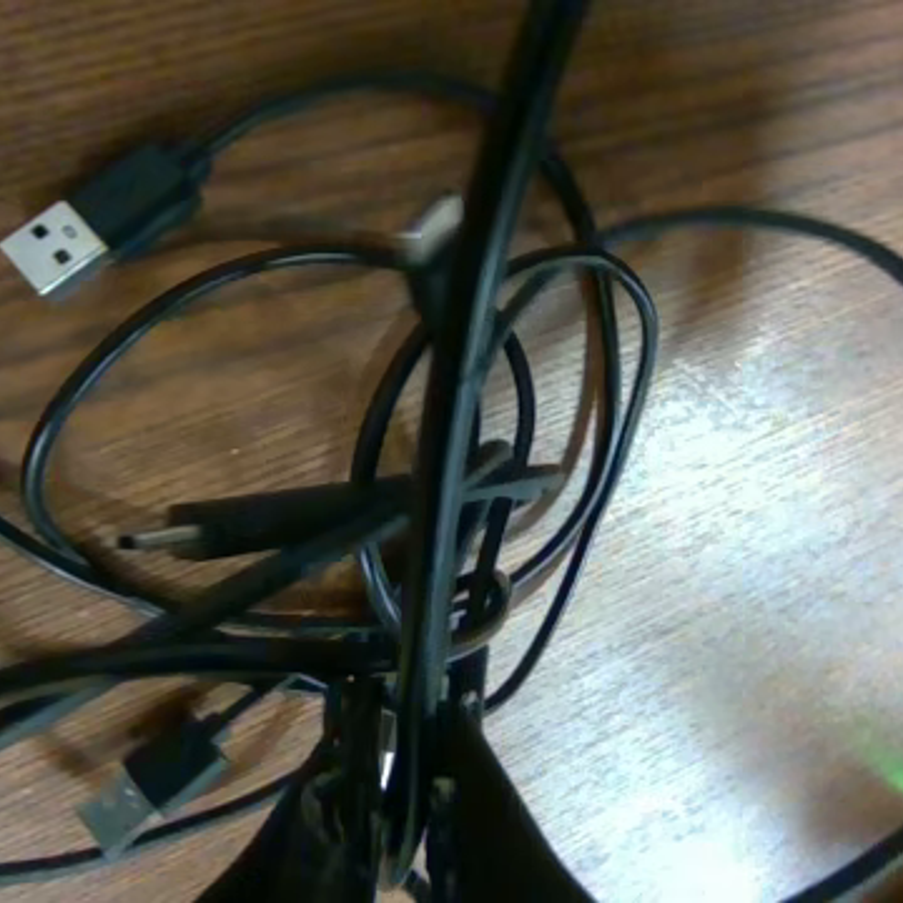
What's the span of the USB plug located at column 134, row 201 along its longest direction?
3.2 cm.
